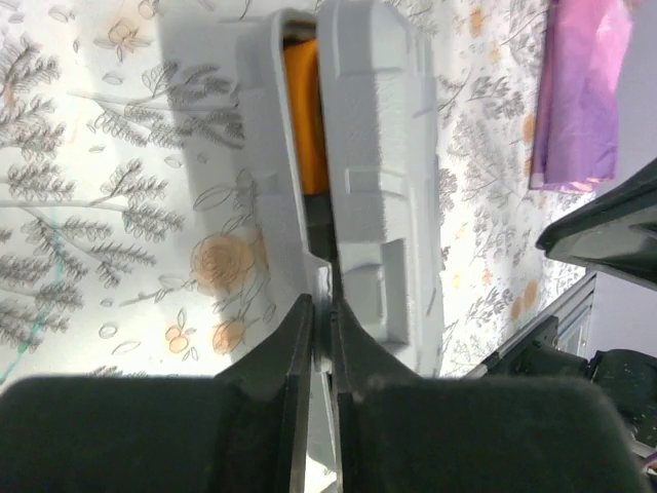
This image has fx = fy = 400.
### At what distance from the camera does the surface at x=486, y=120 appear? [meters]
I'd estimate 0.344m.

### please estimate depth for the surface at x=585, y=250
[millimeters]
That's 177mm.

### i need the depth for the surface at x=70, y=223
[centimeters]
It's roughly 14.5cm from the lens.

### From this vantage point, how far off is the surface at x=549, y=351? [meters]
I'd estimate 0.480m.

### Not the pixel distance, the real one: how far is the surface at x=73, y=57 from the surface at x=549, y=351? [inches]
I'd say 20.8in.

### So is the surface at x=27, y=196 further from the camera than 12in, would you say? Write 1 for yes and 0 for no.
0

